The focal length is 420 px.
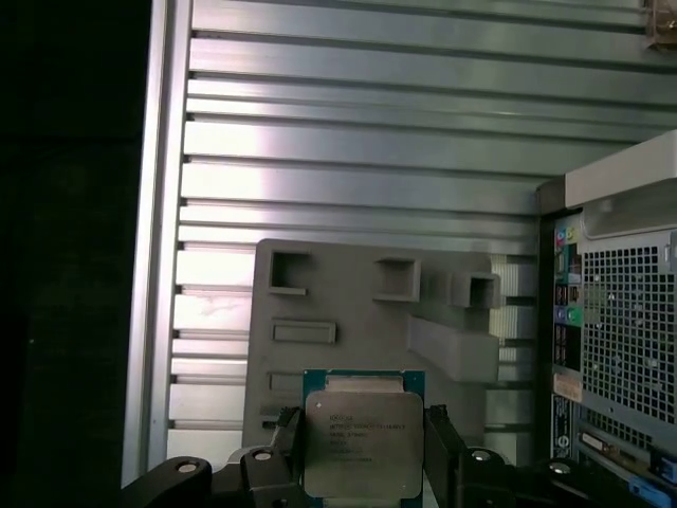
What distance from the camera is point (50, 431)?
1.152 meters

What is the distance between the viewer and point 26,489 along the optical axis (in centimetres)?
113.9

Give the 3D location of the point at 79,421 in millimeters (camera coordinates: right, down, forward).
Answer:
(-719, 453, 1158)

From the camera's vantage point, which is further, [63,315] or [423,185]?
[63,315]

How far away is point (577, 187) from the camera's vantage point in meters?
0.333

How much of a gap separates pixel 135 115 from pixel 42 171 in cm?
30.6

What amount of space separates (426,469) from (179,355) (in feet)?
0.942

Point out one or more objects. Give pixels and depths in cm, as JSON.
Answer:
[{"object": "cpu", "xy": [362, 439], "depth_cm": 15.0}]

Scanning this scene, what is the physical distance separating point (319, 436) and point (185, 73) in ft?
1.183

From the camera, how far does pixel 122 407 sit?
1165 mm

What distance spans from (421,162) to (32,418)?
1.306m

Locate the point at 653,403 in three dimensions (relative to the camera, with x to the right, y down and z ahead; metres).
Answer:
(0.205, 0.093, 0.269)

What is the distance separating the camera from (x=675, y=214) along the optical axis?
0.254 metres

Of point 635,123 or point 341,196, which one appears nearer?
point 341,196

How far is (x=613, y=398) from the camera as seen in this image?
12.01 inches

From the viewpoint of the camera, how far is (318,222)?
0.388m

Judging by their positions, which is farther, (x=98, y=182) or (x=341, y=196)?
(x=98, y=182)

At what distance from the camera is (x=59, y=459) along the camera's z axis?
1151 millimetres
